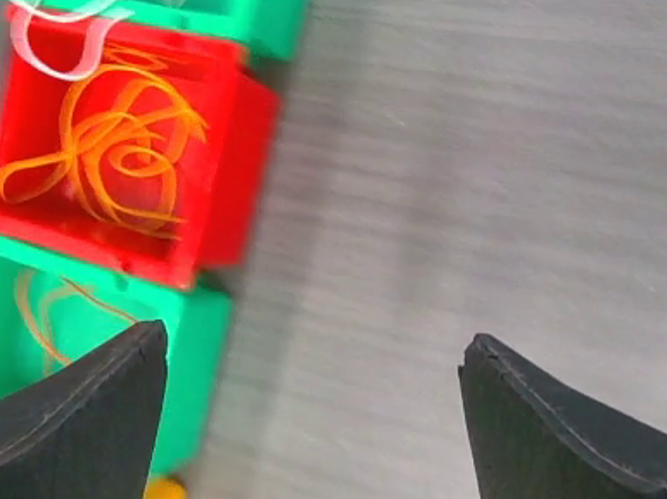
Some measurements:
Pick the nearer of the spot at (x=543, y=441) and the spot at (x=567, y=21). Return JSON. Answer: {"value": "spot at (x=543, y=441)"}
Tell me the distance from the viewpoint to the spot at (x=436, y=137). Measure in cm. Return JSON. Answer: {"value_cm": 36.0}
What's the spatial distance between the spot at (x=436, y=137) and the spot at (x=425, y=299)? Measure in cm. Return JSON. Answer: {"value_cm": 8.6}
How far away from the viewer does the spot at (x=425, y=299) sit? Measure in cm. Return JSON. Answer: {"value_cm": 36.2}
Find the distance between the spot at (x=16, y=111) and the camera. Measure in cm. Return JSON. Answer: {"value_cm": 39.3}
Camera-to-spot at (x=133, y=149) range? Measure in cm. Return JSON. Answer: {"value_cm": 40.7}
For the log: distance between the spot at (x=133, y=149) and the spot at (x=446, y=397)? Measure in cm. Return JSON. Answer: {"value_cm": 23.3}
Find the distance between the spot at (x=446, y=397) and the camera. Measure in cm. Return JSON. Answer: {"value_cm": 35.9}
